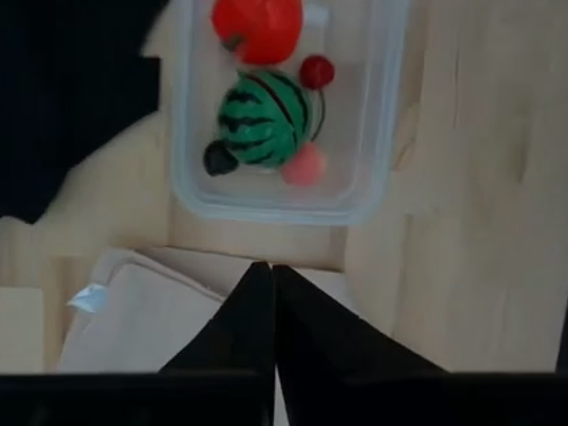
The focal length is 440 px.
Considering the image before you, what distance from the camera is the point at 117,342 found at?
31.6cm

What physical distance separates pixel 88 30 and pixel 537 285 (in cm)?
40.5

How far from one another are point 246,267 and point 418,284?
142 mm

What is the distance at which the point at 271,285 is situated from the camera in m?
0.09

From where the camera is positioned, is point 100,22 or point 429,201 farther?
point 429,201

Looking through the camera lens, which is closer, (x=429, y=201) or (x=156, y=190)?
(x=156, y=190)

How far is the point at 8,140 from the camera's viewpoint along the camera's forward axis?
26.7cm

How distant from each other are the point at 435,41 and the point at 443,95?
4.0cm

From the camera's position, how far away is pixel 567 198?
0.39 meters

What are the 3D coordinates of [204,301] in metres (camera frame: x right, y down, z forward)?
(-0.059, 0.065, 0.315)

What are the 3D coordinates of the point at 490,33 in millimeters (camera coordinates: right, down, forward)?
(154, -136, 349)

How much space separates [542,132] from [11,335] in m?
0.44

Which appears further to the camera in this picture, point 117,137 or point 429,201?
point 429,201

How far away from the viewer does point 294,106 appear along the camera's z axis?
268mm

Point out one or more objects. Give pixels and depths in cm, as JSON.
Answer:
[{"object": "small dark red ball", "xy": [317, 71], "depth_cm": 30.5}]

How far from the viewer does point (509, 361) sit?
1.314ft

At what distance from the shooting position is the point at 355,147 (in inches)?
13.42

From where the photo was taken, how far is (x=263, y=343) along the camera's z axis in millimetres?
67
